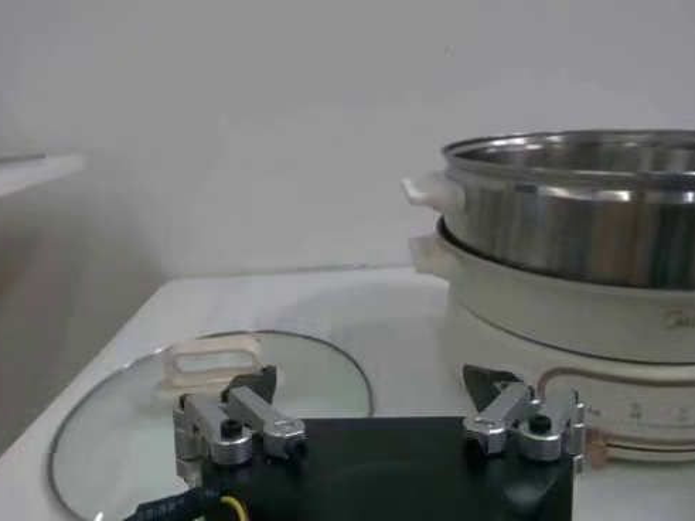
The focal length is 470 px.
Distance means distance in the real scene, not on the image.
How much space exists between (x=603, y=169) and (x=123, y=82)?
0.642 metres

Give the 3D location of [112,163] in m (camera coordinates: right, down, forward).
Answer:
(-0.358, -0.147, 0.705)

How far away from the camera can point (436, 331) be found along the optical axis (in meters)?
0.560

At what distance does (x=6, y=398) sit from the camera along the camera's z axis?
2.772ft

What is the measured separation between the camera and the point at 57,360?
0.820 m

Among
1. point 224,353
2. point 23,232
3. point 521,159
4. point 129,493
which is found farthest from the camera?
point 23,232

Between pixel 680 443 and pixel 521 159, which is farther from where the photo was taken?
pixel 521 159

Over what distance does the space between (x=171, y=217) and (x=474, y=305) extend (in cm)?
53.2

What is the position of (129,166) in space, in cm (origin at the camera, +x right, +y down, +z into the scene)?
(-33.2, -14.3, 70.6)

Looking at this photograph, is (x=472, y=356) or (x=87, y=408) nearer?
(x=472, y=356)

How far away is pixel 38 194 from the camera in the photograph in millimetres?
719

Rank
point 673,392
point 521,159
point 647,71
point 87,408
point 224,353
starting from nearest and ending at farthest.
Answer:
point 673,392, point 224,353, point 87,408, point 521,159, point 647,71

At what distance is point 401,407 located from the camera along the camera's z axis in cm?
43.1

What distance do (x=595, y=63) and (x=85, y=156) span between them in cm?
76.2

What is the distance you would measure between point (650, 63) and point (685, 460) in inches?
22.30

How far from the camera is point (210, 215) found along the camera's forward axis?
735 millimetres

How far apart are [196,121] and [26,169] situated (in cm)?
24.0

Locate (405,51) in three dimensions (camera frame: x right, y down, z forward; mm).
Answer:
(82, -293, 655)

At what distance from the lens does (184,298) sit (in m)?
0.684

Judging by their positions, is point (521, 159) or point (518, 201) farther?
point (521, 159)

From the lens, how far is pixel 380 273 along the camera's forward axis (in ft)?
2.434

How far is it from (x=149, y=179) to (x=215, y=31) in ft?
0.780

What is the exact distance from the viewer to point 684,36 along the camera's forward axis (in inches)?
25.66
